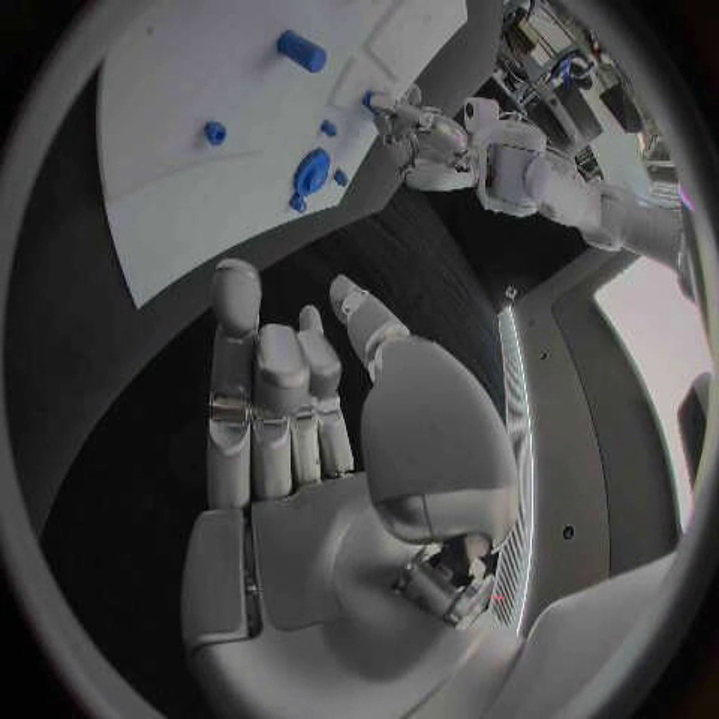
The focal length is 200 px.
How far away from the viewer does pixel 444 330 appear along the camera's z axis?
3.828ft

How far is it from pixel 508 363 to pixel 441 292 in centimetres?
99.9

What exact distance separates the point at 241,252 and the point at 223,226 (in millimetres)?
72

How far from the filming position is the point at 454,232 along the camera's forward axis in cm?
209.8

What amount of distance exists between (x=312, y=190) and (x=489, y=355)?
173.8 centimetres

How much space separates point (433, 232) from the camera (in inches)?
67.51

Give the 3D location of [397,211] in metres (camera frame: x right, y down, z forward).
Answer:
(0.355, -0.942, 1.419)

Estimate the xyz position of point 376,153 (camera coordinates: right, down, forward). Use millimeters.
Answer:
(48, -339, 330)

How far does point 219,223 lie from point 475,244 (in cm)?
265.8

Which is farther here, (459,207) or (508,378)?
(459,207)

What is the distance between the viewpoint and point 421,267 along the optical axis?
1.296m

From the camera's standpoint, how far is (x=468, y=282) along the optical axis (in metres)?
1.786

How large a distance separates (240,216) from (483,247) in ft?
8.681

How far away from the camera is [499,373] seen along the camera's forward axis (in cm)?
150.5

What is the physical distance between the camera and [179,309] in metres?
0.202

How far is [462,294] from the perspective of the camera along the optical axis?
1.564 metres

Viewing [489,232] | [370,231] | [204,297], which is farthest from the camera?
[489,232]

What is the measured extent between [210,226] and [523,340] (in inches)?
92.19

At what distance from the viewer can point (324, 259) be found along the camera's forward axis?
826mm

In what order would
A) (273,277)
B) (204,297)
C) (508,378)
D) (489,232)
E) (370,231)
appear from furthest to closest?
1. (489,232)
2. (508,378)
3. (370,231)
4. (273,277)
5. (204,297)

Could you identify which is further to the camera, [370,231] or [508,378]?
[508,378]

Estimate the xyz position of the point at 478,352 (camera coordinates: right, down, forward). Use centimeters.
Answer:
(96.3, -4.1, 136.8)

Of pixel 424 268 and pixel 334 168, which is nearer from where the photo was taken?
pixel 334 168
